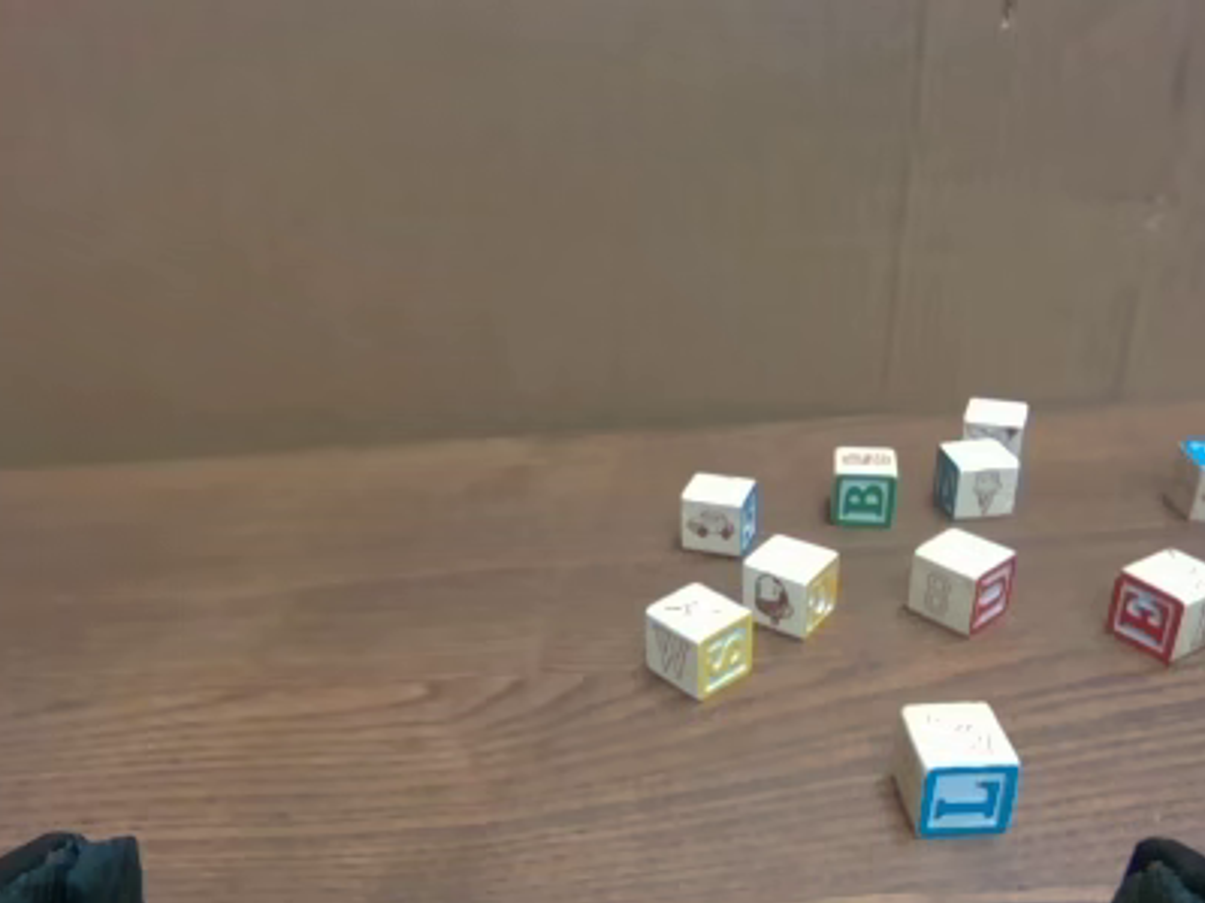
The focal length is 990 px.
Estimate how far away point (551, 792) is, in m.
0.347
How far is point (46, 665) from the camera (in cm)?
43.5
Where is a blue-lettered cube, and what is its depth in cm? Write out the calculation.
Position in the image: (955, 771)
Edges: (957, 705), (957, 835)
Size in pixels = 835 - 705 = 130 px
True size ≈ 4.2 cm
Depth = focal length × true size / size in pixels = 990 × 4.2 / 130 = 32.0 cm
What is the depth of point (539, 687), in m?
0.401
